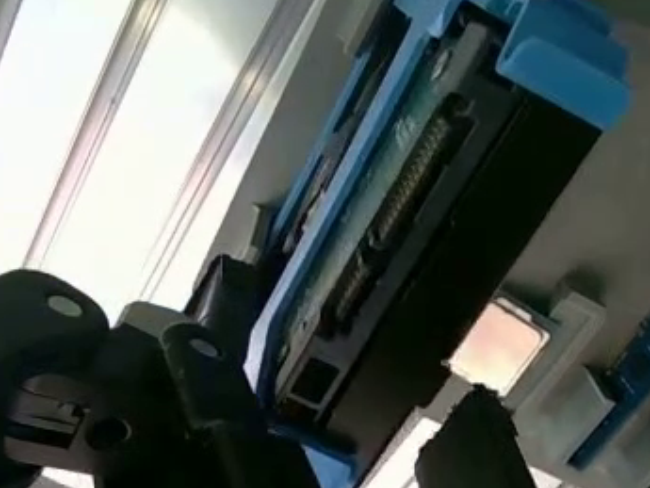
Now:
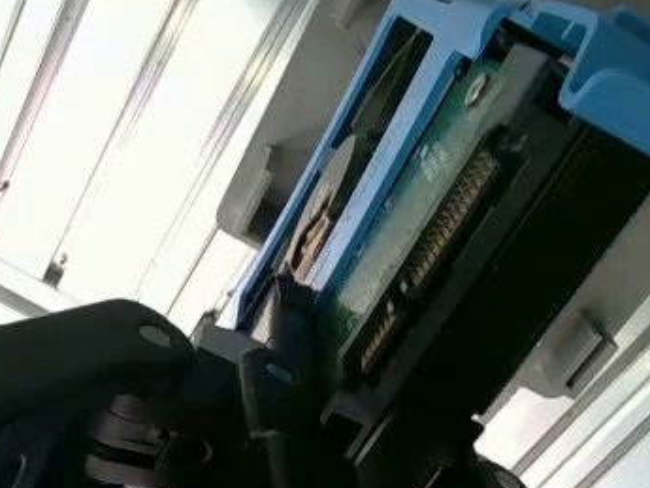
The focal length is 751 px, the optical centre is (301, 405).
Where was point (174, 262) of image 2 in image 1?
hidden
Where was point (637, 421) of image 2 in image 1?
out of view
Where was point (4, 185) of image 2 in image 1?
out of view
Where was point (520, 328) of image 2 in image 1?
moved
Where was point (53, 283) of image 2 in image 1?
out of view
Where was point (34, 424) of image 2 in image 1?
on the gripper
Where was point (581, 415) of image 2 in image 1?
out of view
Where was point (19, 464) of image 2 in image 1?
on the gripper
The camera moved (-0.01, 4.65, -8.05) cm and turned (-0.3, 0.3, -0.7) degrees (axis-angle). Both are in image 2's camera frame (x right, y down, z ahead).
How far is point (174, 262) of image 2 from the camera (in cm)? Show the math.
Match in image 1: hidden, so can't triangulate
Depth by eye ≈ 38.0 cm
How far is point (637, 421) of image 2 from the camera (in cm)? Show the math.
Match in image 1: out of view, so can't triangulate
Depth by eye ≈ 42.0 cm
